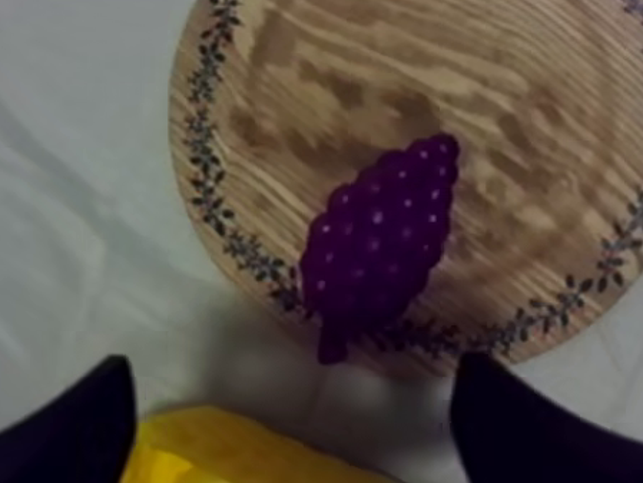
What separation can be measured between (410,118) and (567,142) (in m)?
0.099

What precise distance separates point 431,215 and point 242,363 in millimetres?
161

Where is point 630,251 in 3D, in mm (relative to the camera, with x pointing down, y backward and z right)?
(6, -303, 191)

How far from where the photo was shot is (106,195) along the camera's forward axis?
382mm

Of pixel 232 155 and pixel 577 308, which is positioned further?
pixel 232 155

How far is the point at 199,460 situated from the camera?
0.257m

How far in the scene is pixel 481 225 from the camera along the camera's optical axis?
1.064ft

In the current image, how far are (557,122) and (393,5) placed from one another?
12.5 cm

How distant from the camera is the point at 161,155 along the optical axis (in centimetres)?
37.0

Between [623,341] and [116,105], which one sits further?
[116,105]

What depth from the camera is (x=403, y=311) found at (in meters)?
0.332

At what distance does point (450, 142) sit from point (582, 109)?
0.284 feet

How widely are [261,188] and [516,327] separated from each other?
0.182m

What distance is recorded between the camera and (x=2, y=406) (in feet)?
1.404

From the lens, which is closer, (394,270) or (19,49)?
(394,270)

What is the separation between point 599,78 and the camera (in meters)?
0.299

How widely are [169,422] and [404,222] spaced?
17.3cm

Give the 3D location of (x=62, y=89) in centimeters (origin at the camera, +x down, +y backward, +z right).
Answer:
(-11.9, -38.5, -20.0)

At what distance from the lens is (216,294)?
36.8cm

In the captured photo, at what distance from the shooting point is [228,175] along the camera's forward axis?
35.6 centimetres

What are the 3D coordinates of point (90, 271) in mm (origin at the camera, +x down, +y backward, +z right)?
(23, -390, -172)
